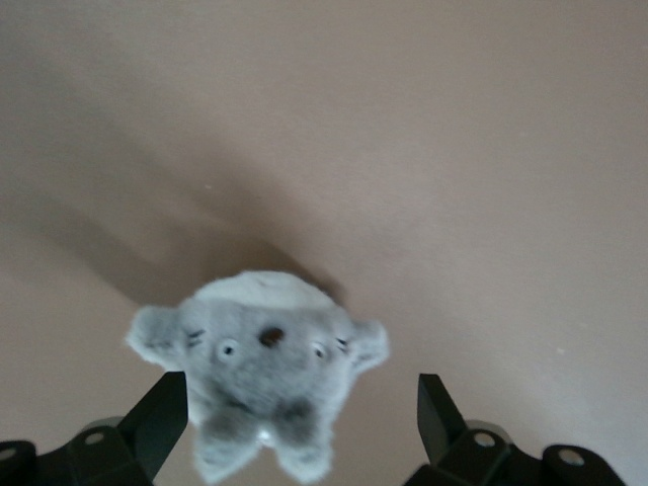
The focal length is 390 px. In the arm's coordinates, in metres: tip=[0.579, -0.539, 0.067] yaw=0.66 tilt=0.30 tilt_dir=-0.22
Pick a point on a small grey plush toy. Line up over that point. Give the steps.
Small grey plush toy: at (270, 354)
Going straight down, the gripper lands at: (301, 391)
Gap right in the picture ≈ -0.013 m
Gap up in the picture ≈ 0.016 m
Picture right, in the arm's axes = (cos(yaw), sin(yaw)) = (cos(0.66), sin(0.66)) = (0.790, 0.613)
Picture up, in the arm's axes = (-sin(yaw), cos(yaw)) = (-0.613, 0.790)
Move = gap right × picture right + gap up × picture up = -0.013 × (0.790, 0.613) + 0.016 × (-0.613, 0.790) = (-0.020, 0.005) m
Target = tip + move = (0.579, -0.539) + (-0.020, 0.005) = (0.559, -0.534) m
Length of the move = √((-0.020)² + 0.005²) = 0.021 m
Lined up to begin with (within 0.02 m)? 0.021 ≥ 0.02, so no
